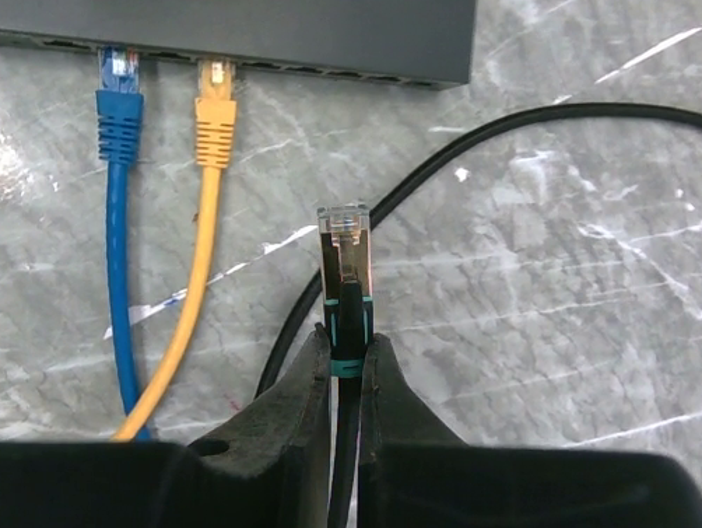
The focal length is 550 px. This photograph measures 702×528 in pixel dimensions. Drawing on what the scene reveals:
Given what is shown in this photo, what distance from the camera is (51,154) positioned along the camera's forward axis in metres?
0.184

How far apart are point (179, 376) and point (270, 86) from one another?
11.2 centimetres

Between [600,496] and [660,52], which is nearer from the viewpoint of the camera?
[600,496]

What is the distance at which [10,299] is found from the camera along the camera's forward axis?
0.188 m

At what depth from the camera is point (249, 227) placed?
207 millimetres

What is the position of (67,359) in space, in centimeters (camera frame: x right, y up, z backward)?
(-10.0, -3.4, -19.7)

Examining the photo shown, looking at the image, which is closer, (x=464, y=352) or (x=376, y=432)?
(x=376, y=432)

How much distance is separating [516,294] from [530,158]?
0.060 m

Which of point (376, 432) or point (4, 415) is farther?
point (4, 415)

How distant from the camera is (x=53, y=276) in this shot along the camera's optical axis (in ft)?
0.626

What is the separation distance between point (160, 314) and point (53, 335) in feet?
0.117

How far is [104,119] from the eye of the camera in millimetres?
173

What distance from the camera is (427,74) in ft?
0.623

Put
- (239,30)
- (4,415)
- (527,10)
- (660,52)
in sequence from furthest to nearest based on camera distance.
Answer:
1. (660,52)
2. (527,10)
3. (4,415)
4. (239,30)

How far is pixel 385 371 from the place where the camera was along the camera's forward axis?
111 mm

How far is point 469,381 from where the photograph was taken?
0.815 feet

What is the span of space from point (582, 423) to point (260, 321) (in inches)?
6.86

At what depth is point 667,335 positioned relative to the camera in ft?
0.918

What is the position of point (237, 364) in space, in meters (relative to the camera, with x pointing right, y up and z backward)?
(-0.044, -0.039, -0.215)

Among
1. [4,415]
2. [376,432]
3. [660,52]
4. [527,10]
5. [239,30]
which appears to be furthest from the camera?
[660,52]

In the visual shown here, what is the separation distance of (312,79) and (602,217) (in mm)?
148

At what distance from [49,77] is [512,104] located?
6.75 inches

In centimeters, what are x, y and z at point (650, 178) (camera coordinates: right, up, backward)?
(14.3, 4.1, -25.8)
